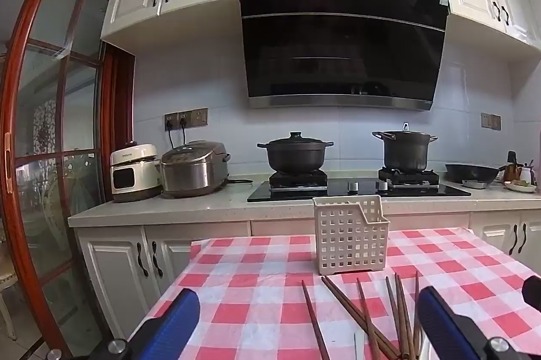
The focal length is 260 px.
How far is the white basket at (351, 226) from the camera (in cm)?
52.0
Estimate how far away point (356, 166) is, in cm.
132.3
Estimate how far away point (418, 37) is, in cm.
89.8
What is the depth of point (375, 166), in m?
1.328
